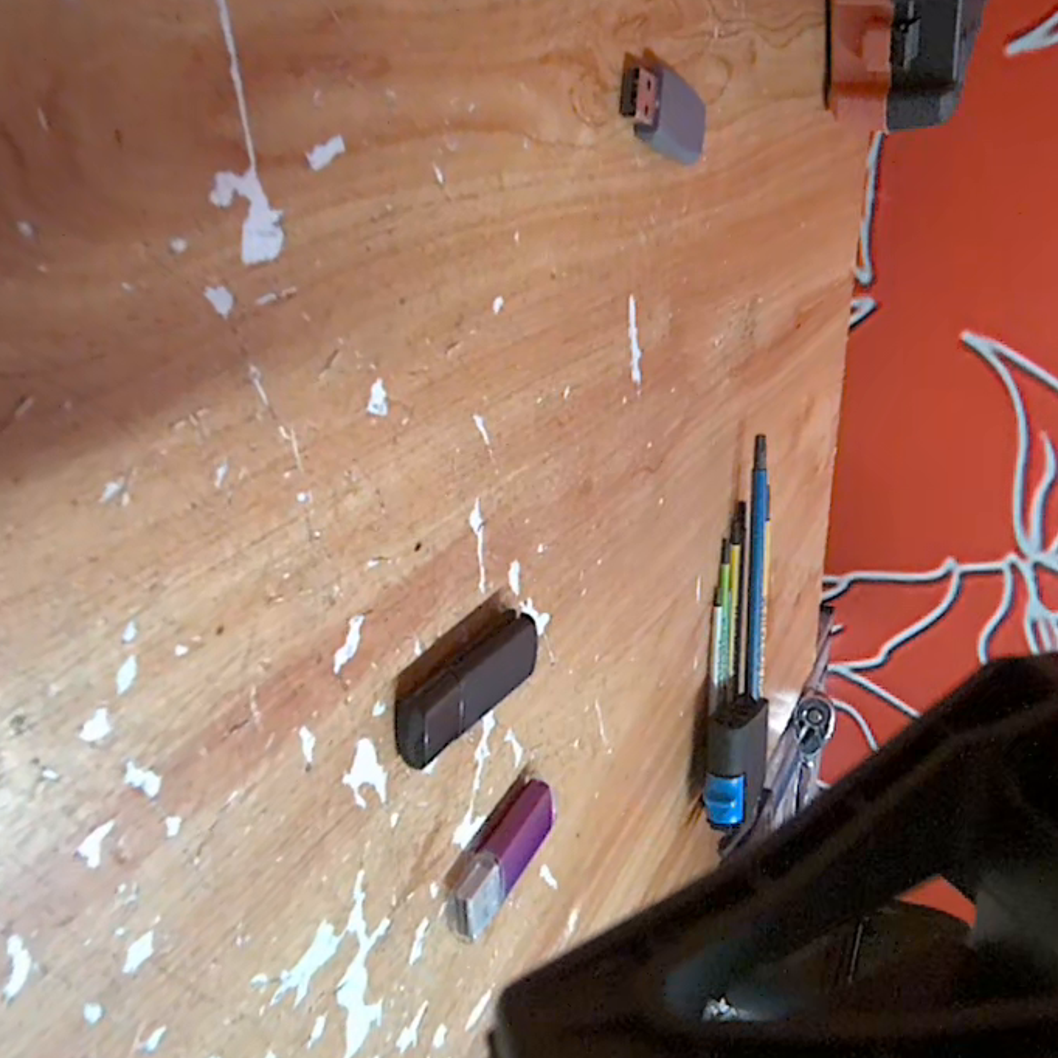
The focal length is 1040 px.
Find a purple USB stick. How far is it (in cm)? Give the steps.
Position in the image: (490, 867)
Endpoints: (451, 925), (546, 785)
Size in pixels = √((546 - 451)² + (925 - 785)²) = 169 px
Real size ≈ 4.8 cm
Distance from the camera = focal length × real size / size in pixels = 1040 × 4.8 / 169 = 29.5 cm
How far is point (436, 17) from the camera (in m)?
0.196
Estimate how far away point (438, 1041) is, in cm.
27.7
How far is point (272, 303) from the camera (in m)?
0.168
